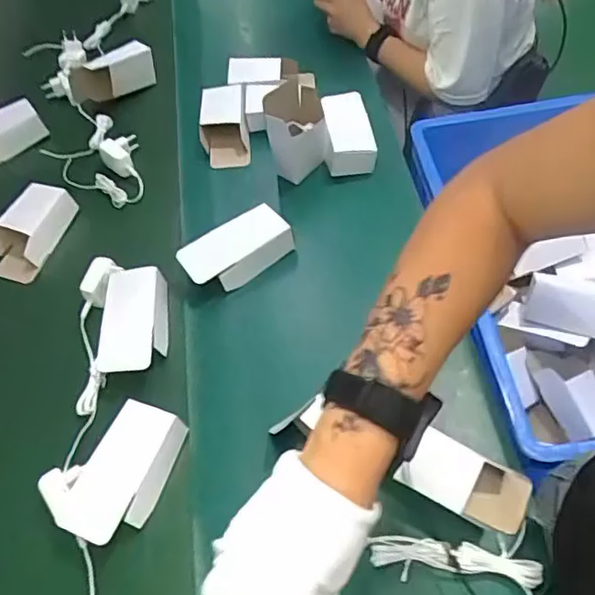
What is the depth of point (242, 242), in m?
0.732
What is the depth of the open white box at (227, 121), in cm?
91.7
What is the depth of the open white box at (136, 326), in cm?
72.0
